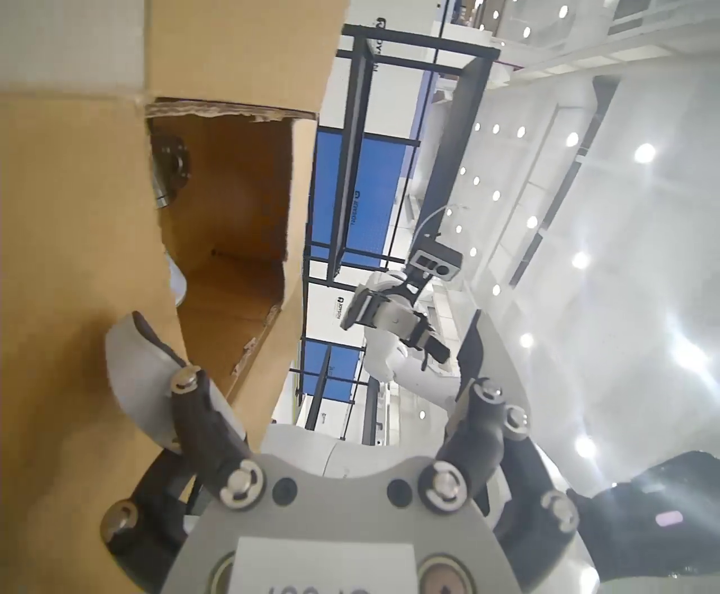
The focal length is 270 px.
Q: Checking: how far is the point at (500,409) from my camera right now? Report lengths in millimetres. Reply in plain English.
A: The distance from the camera to the point at (500,409) is 77 millimetres.
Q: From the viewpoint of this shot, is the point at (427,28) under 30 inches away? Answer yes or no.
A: No
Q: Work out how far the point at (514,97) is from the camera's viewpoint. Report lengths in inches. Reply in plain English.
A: From the viewpoint of this photo, the point at (514,97) is 219.1 inches away.
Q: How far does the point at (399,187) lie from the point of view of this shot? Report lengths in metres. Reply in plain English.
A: The z-distance from the camera to the point at (399,187) is 2.862 metres.
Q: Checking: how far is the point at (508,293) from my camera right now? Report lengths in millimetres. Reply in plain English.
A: The distance between the lens and the point at (508,293) is 5474 millimetres.
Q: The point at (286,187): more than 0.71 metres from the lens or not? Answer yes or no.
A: No
